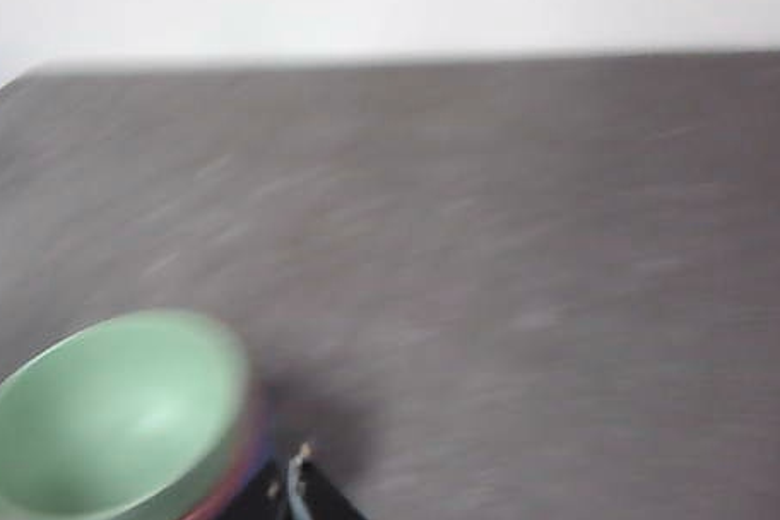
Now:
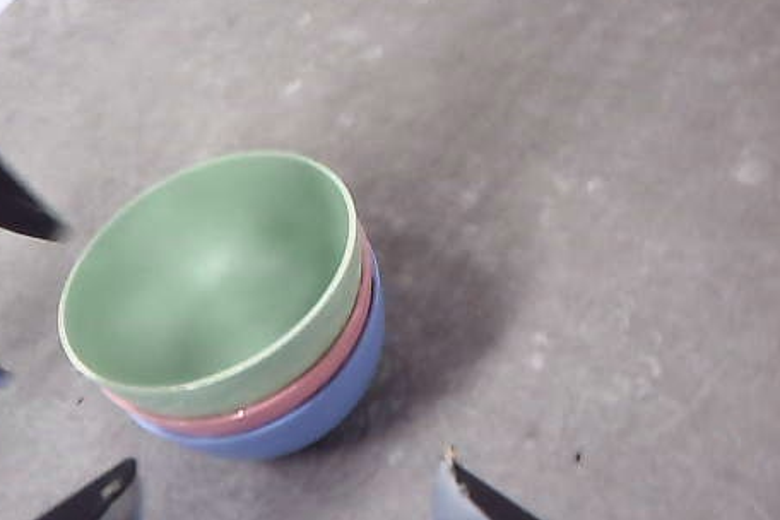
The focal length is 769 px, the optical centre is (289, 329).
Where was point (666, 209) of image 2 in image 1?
[477, 349]
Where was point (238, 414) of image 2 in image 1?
out of view
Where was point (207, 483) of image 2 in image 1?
out of view
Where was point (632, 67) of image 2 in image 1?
[437, 243]
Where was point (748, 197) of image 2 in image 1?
[535, 337]
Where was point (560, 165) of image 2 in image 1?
[392, 319]
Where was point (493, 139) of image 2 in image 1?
[337, 301]
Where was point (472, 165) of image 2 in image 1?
[323, 322]
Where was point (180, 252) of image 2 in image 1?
[76, 407]
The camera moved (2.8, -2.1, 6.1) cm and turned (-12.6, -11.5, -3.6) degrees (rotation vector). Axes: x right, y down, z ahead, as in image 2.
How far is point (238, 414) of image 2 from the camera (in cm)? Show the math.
Match in image 1: out of view, so can't triangulate
Estimated depth ≈ 33.2 cm
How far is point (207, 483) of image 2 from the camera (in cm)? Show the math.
Match in image 1: out of view, so can't triangulate
Estimated depth ≈ 42.2 cm
